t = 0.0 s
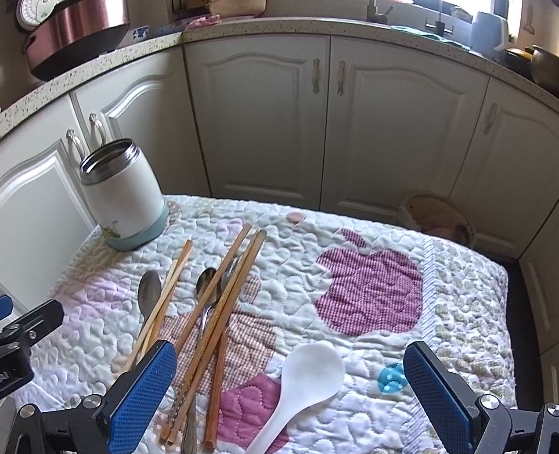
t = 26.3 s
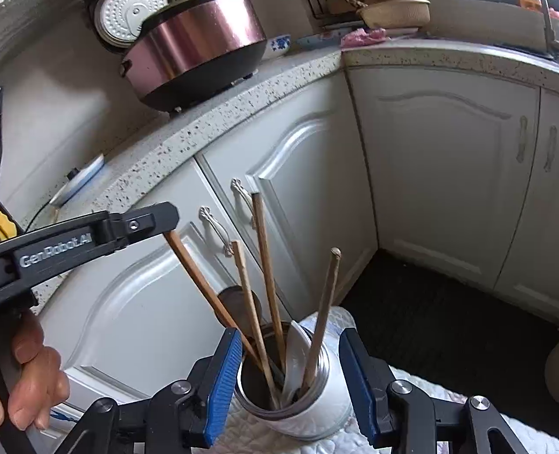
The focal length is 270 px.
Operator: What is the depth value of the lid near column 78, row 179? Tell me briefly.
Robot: Maybe 41.7 centimeters.
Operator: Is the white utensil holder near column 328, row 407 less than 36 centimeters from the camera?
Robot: Yep.
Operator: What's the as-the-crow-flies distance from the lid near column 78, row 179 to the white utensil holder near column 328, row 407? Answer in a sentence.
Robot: The distance is about 55.1 centimeters.
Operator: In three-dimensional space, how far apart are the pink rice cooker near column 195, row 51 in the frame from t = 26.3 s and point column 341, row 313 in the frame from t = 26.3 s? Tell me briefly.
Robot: 56.9 centimeters
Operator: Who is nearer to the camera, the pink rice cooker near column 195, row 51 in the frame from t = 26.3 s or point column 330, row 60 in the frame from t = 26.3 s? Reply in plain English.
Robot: The pink rice cooker near column 195, row 51 in the frame from t = 26.3 s, it seems.
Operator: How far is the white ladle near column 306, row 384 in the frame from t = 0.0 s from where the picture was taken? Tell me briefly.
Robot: Maybe 20.4 centimeters.
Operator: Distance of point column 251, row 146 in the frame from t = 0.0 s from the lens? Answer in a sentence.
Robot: I'd estimate 93.5 centimeters.
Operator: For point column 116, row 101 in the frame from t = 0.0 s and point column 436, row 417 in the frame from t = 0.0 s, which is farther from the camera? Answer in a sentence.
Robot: That would be point column 116, row 101 in the frame from t = 0.0 s.
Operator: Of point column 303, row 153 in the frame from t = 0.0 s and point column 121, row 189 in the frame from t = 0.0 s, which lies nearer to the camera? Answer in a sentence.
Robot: Point column 121, row 189 in the frame from t = 0.0 s is nearer.
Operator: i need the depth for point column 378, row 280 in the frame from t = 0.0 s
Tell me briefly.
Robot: Close to 28.5 centimeters.
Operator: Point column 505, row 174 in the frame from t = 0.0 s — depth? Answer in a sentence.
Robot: The camera is 67.1 centimeters from point column 505, row 174 in the frame from t = 0.0 s.
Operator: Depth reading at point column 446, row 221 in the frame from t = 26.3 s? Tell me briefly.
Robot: 68.3 centimeters.
